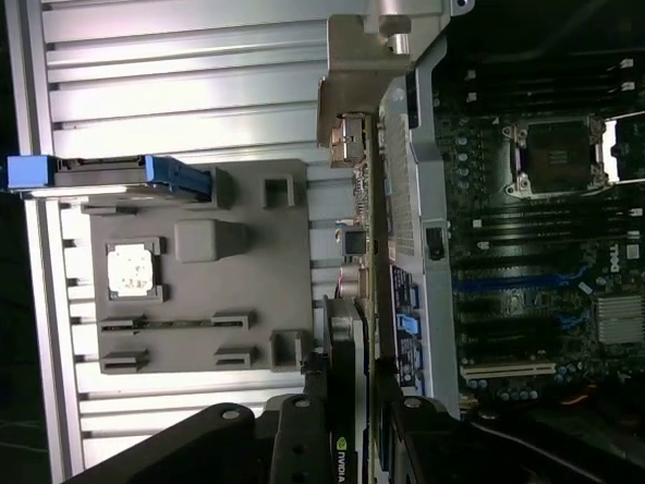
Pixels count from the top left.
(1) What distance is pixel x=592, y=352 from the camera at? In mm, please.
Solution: About 407 mm.
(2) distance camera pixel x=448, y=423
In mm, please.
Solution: 99 mm from the camera.
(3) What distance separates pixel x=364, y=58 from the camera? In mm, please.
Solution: Looks like 124 mm.
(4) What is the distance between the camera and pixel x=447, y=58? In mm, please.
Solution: The depth is 381 mm.
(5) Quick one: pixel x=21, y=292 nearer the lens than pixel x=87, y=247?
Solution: No
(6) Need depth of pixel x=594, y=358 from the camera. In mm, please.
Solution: Roughly 407 mm.
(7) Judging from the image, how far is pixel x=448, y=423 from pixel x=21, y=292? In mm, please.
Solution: My estimate is 1502 mm.
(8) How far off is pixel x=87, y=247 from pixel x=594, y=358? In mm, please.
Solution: Best guess: 514 mm.
